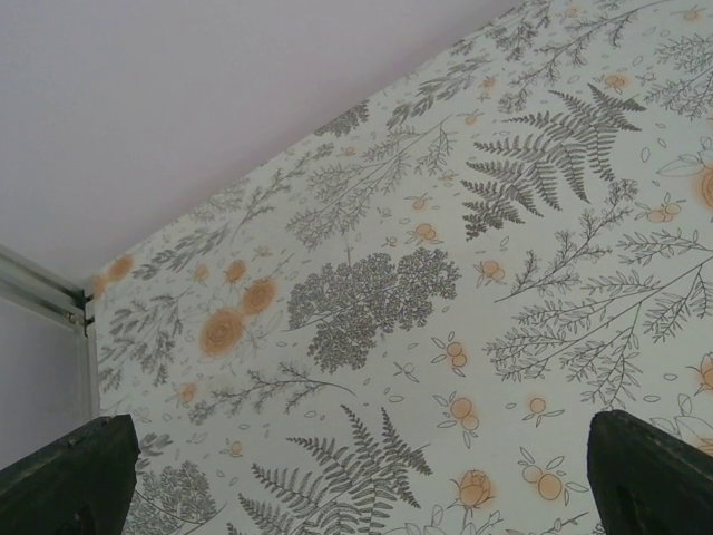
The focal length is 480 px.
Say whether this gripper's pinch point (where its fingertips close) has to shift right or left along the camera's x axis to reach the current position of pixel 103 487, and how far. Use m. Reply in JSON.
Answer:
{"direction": "left", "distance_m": 0.045}

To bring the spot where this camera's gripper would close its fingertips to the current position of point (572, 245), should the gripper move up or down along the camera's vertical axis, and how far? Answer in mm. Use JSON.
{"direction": "up", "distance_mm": 48}

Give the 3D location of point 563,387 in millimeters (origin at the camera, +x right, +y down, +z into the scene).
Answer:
(116, 67, 271)

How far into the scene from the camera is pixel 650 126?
1.086 feet

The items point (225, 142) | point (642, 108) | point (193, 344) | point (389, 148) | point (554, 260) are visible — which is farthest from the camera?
point (225, 142)

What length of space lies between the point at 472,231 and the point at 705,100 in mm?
177

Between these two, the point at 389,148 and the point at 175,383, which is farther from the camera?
the point at 389,148

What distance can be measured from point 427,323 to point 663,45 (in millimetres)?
276

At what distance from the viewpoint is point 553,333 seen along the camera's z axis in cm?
28.8

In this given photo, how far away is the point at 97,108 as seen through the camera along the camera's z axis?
1.269 feet

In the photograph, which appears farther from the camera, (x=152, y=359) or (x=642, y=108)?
(x=152, y=359)

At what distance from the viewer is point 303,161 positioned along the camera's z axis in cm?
44.6

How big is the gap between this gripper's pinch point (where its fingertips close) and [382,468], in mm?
209

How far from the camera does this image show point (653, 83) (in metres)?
0.35

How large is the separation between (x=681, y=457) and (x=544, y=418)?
21.3 cm

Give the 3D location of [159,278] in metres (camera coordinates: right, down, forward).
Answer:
(-0.181, 0.010, 0.441)

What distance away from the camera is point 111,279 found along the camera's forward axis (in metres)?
0.47

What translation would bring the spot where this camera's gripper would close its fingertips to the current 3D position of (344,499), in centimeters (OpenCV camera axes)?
(-0.8, 10.3, 19.0)

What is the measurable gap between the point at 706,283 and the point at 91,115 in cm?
45.0

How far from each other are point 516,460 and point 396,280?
14.0 centimetres

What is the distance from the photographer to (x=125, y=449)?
0.301 ft

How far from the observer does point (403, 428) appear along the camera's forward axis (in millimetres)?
292

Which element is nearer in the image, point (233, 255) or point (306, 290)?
point (306, 290)

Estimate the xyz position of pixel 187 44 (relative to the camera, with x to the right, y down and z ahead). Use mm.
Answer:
(-134, -177, 378)

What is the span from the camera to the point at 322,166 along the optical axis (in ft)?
1.42

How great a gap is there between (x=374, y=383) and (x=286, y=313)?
94 millimetres

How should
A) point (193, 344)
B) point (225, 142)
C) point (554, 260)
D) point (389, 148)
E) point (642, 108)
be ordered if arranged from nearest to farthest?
point (554, 260) < point (642, 108) < point (193, 344) < point (389, 148) < point (225, 142)
